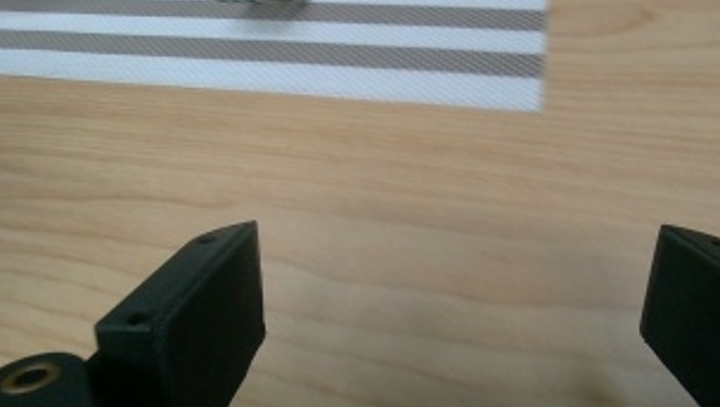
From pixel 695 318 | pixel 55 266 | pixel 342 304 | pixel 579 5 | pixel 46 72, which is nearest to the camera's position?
pixel 695 318

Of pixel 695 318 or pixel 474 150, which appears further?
pixel 474 150

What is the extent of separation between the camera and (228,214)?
0.508ft

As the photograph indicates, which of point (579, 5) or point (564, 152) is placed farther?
point (579, 5)

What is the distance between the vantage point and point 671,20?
0.550 feet

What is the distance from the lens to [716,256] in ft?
0.248

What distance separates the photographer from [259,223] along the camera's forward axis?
0.151m

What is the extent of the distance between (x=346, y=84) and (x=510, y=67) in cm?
5.4

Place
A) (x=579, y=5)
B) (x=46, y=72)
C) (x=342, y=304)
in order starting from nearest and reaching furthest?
(x=342, y=304), (x=579, y=5), (x=46, y=72)

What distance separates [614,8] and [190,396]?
179 millimetres

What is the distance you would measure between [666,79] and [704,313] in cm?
10.3

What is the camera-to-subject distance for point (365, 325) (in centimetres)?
12.7

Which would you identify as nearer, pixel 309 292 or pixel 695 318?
pixel 695 318

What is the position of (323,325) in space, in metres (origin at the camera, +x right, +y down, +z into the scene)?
(-0.009, 0.031, 0.130)

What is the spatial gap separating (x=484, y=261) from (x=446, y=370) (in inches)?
1.19

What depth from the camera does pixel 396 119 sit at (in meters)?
0.164

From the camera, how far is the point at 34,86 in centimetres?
20.5

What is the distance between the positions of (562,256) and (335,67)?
101mm

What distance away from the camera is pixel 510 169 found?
14.6 cm

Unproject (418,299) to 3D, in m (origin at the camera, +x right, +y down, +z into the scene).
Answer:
(0.015, 0.024, 0.129)

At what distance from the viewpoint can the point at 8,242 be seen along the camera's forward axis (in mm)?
164

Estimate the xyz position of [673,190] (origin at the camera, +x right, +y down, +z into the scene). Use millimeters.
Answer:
(85, -4, 132)

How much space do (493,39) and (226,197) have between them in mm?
104
